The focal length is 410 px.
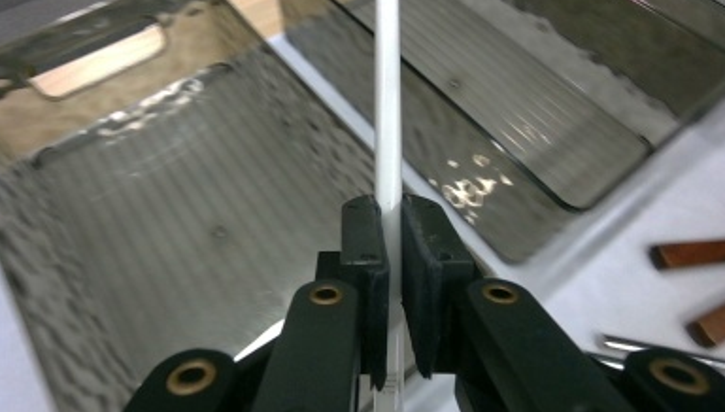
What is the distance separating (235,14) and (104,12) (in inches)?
3.08

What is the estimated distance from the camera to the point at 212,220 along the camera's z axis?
0.251 metres

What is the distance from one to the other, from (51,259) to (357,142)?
167 millimetres

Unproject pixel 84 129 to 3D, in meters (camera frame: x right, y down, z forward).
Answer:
(-0.196, -0.054, 0.280)

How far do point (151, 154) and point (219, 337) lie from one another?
0.136 metres

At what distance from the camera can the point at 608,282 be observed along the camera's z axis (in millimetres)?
245

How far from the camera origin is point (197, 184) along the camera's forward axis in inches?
10.33

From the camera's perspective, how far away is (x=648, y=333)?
0.231m

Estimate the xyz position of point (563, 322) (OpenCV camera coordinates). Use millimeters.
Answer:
(113, 65, 232)

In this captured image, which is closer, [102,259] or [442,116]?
[442,116]

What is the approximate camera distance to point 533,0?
30.3 cm

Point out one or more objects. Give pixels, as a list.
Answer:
- chopstick (387, 87)

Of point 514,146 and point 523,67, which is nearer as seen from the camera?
point 514,146

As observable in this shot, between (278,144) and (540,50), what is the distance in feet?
0.713

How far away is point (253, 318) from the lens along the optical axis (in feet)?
0.738

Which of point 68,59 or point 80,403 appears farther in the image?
point 68,59

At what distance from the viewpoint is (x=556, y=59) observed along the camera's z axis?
315 millimetres

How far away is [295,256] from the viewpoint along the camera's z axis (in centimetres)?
24.3
